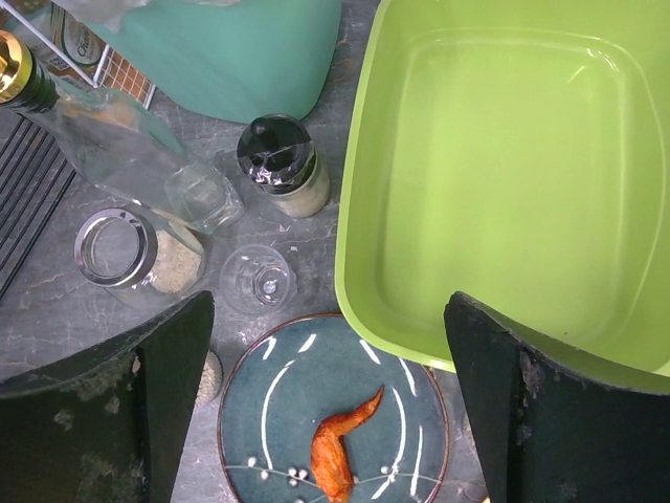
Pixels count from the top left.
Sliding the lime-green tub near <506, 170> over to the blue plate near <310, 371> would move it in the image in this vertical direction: down.
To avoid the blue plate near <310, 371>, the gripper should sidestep right.
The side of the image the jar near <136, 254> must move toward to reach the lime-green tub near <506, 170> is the right.
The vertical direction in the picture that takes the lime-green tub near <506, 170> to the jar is down.
